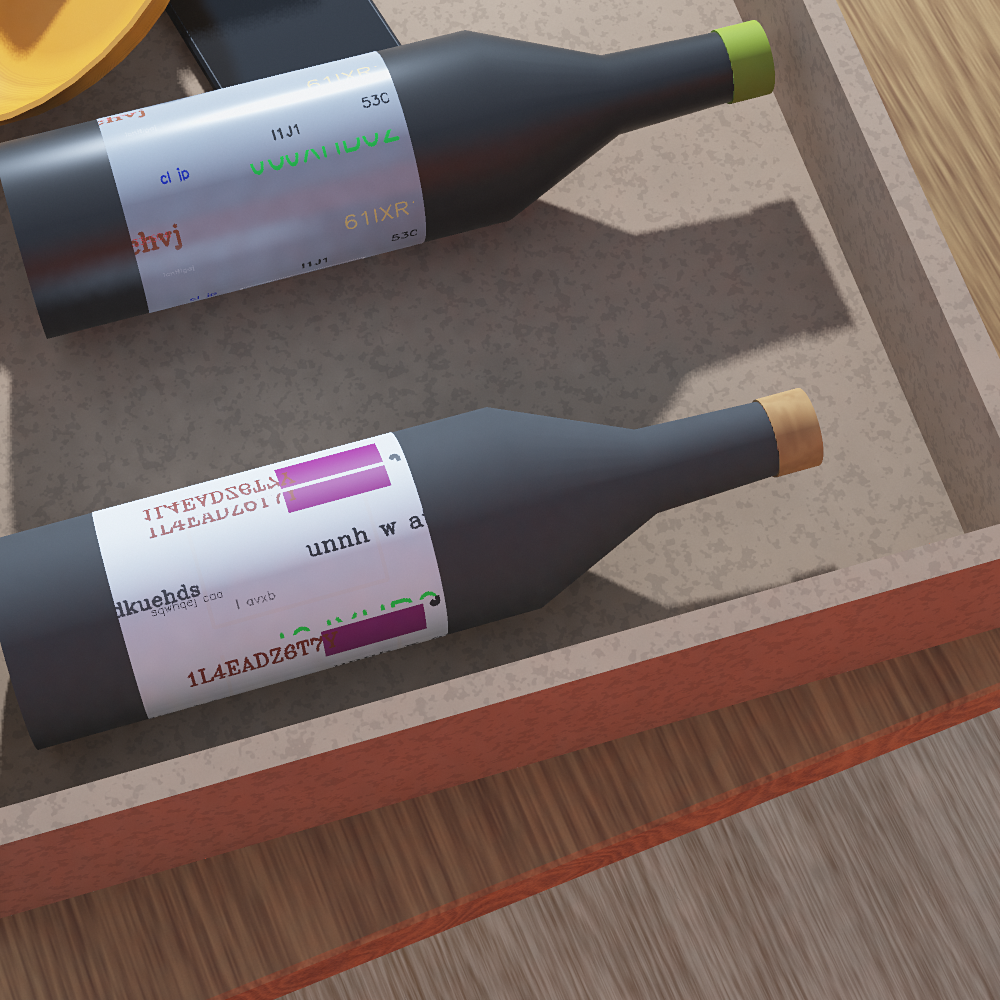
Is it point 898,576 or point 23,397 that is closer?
point 898,576

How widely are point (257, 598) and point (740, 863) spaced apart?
3.400 feet

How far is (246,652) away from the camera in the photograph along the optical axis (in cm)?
80.2

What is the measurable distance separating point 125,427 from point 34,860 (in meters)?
0.19

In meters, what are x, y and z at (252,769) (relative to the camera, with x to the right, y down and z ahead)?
(-0.082, 0.089, 0.767)

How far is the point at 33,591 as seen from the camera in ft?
2.59

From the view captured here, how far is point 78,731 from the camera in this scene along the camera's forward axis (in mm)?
808

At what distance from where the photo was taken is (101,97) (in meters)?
0.97

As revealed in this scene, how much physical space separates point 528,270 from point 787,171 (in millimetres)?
117

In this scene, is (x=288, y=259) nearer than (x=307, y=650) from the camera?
No

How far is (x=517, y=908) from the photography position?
1.75m

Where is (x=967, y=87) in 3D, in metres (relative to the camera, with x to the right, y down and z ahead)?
(0.197, -0.174, 0.979)

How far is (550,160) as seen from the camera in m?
0.89

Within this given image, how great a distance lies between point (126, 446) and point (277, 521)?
0.12m

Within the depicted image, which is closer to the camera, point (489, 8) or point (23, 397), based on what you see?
point (23, 397)

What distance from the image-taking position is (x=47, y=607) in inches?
30.97

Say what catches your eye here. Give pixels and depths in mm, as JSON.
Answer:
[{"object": "bottle", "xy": [335, 162], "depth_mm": 866}]

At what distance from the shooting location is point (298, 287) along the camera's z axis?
0.93 metres
